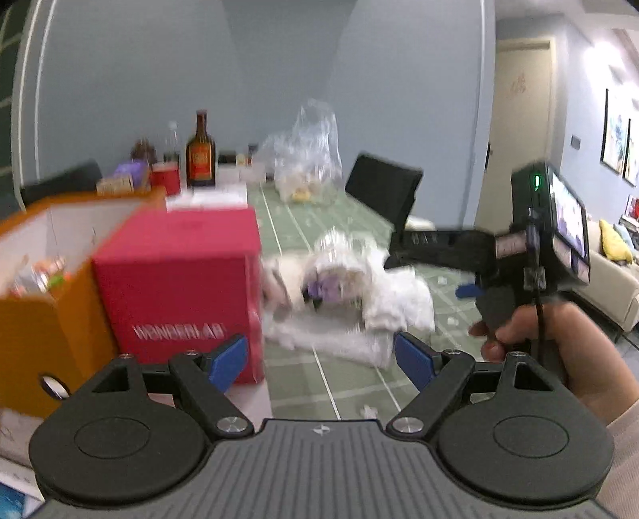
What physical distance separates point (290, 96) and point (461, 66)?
851 millimetres

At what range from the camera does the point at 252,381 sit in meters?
0.219

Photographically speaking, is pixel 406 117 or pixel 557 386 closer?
pixel 557 386

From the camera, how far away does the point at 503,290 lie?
0.190m

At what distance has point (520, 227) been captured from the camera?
16.0 cm

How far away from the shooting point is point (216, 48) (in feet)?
2.723

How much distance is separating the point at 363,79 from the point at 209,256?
113.8 cm

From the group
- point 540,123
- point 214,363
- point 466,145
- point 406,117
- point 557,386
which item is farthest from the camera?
point 540,123

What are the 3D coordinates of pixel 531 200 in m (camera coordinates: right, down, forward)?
(0.140, -0.040, 0.159)

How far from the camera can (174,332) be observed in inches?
7.21

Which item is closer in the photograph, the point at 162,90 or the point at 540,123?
the point at 162,90

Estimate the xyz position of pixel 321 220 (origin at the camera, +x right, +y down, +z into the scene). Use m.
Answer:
(0.005, -0.081, 0.627)

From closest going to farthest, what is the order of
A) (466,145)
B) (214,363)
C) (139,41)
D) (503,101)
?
(214,363) < (139,41) < (466,145) < (503,101)

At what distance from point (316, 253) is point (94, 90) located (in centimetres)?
112.4

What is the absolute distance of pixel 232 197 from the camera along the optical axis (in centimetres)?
79.0

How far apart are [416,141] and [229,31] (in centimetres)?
89.5

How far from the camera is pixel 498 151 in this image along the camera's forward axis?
7.239 ft

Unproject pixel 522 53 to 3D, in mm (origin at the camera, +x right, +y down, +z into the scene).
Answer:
(1755, -1809, 1671)

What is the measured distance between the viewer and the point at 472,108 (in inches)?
46.87

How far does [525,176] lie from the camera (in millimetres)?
168

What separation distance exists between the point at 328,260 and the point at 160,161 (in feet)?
3.033

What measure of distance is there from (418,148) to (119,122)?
123.5cm

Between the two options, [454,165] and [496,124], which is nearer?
[454,165]
